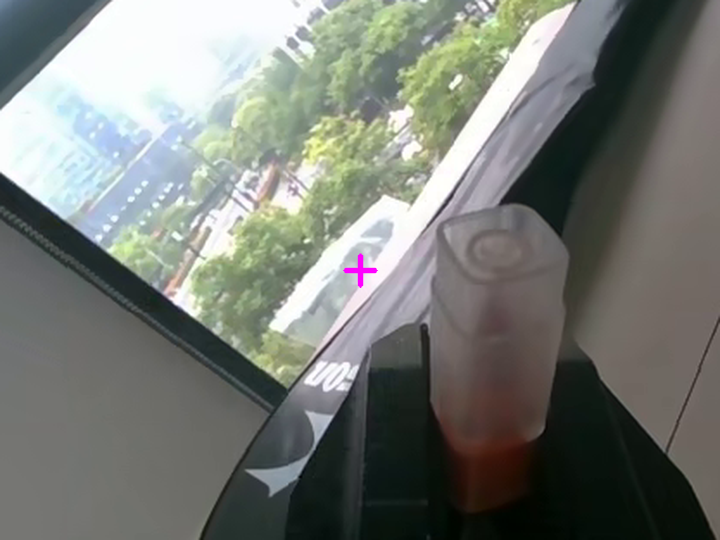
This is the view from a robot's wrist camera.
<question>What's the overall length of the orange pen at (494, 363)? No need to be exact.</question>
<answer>3 centimeters</answer>
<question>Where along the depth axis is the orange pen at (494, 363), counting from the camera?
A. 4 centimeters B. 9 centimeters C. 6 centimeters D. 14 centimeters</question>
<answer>C.</answer>
